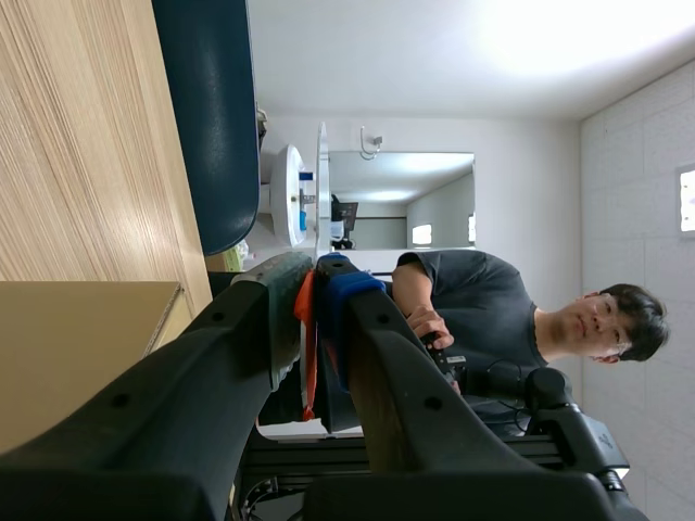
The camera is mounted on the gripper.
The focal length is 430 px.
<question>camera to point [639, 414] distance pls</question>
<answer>7.2 ft</answer>
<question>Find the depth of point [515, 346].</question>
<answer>3.6 ft</answer>
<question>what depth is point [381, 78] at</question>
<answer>6.9 ft</answer>
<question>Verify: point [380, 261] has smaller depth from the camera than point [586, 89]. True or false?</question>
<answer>False</answer>
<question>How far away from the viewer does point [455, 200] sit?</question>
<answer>9.3 ft</answer>
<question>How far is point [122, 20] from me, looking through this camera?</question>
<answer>1.1 ft</answer>
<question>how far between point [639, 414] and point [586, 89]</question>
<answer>5.6 ft</answer>
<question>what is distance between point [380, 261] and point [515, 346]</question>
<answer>5.4 ft</answer>
